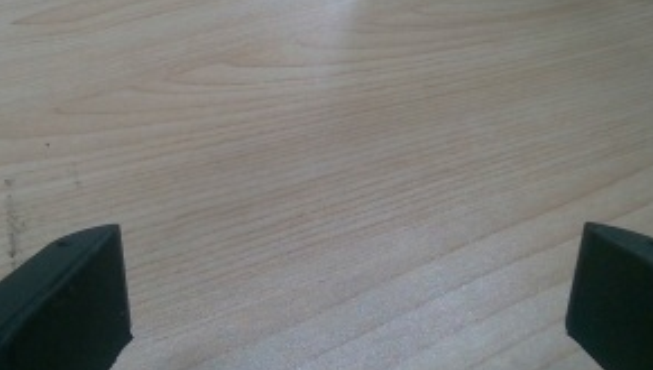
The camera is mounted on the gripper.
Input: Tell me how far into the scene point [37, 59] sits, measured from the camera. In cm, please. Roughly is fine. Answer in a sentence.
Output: The camera sees point [37, 59] at a depth of 18 cm.
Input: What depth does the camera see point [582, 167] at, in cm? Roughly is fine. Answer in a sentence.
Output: From the viewpoint of this photo, point [582, 167] is 17 cm away.
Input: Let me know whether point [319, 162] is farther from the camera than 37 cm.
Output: no
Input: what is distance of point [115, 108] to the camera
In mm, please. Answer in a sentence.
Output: The camera is separated from point [115, 108] by 169 mm.
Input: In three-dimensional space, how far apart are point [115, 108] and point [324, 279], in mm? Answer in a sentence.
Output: distance from point [115, 108] to point [324, 279] is roughly 96 mm
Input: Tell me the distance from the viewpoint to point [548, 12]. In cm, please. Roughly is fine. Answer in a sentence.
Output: The camera sees point [548, 12] at a depth of 22 cm.
